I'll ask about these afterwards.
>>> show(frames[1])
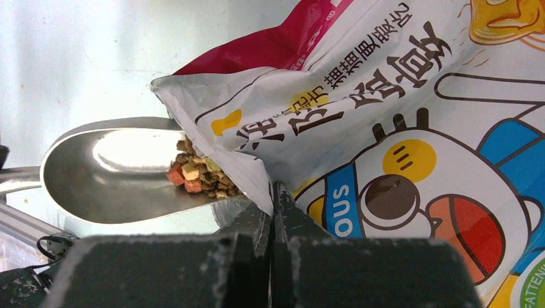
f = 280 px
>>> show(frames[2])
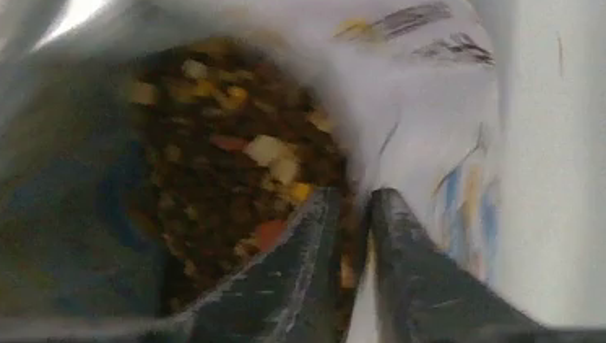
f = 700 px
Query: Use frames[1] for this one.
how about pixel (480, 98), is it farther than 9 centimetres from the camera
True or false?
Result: true
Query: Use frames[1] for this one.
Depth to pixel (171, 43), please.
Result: 35.5 centimetres
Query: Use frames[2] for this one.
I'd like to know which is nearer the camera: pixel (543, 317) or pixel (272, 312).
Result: pixel (272, 312)
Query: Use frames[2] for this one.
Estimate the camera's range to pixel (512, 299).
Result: 45.5 centimetres
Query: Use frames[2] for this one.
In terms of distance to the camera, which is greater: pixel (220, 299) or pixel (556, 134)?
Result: pixel (556, 134)
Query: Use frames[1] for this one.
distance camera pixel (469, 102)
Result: 20.3 centimetres
